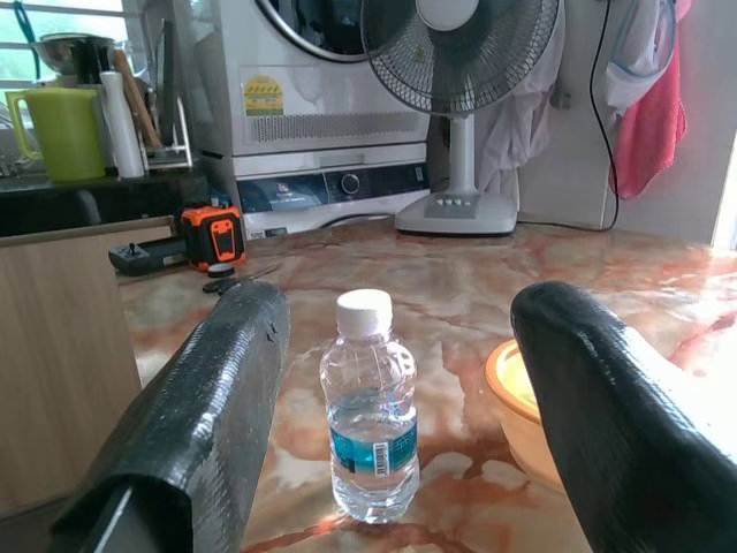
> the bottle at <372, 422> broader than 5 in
no
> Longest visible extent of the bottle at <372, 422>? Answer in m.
~0.134 m
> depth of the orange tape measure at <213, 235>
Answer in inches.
~28.2 in
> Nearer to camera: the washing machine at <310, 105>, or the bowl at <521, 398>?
the bowl
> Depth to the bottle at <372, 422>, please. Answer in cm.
~24.2 cm
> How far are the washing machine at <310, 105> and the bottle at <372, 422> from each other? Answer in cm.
~97.7 cm
